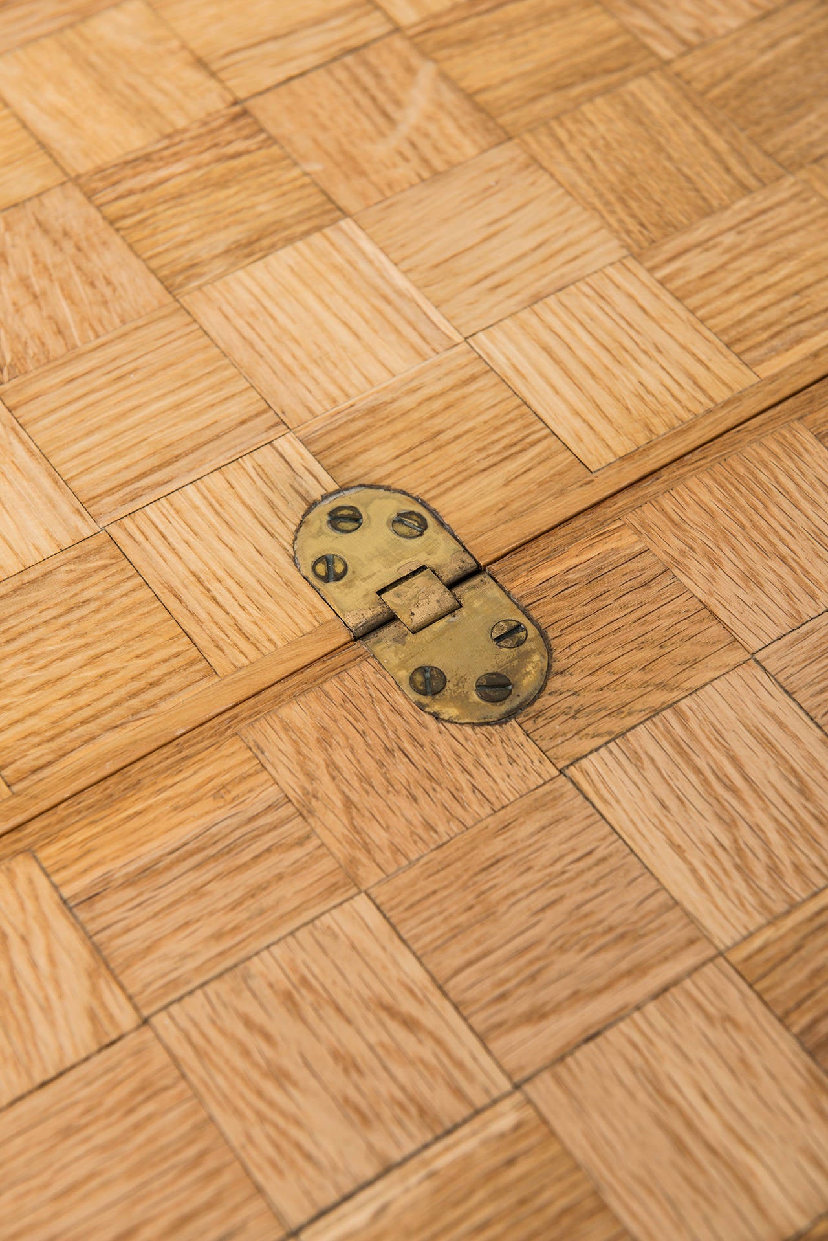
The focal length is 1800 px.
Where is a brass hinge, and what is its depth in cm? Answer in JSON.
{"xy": [423, 603], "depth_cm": 29.9}
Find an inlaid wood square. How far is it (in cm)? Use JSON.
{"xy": [327, 1058], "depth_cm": 26.5}
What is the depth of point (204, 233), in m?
0.34
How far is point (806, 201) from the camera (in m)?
0.34
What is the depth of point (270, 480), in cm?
31.2
